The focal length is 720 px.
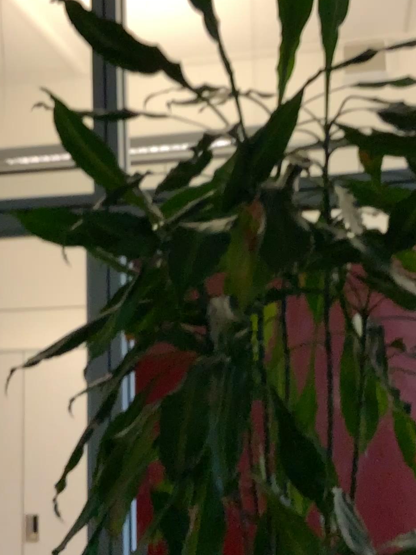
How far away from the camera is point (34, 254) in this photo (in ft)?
14.6

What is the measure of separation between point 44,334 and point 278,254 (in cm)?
322

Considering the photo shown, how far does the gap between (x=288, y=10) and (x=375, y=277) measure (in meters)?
0.48

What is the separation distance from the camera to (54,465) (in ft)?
11.7

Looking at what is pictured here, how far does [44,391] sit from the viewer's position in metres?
3.64

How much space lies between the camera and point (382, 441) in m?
2.12

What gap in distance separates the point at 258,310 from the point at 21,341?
3112 millimetres

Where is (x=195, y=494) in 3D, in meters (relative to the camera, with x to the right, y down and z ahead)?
(-0.01, 0.24, 0.78)

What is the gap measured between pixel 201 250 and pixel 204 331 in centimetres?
24

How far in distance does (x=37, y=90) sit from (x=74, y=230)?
3506 mm

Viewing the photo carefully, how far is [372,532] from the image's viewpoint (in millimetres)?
2027

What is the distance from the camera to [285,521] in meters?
0.91

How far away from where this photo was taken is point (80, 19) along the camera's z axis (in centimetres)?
93

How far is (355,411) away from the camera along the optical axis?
4.45ft

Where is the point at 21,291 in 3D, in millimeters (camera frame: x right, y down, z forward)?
(-1110, 81, 4306)

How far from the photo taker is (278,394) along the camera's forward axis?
1.10 metres

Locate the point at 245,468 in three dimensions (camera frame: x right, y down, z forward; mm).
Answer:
(54, 279, 1045)
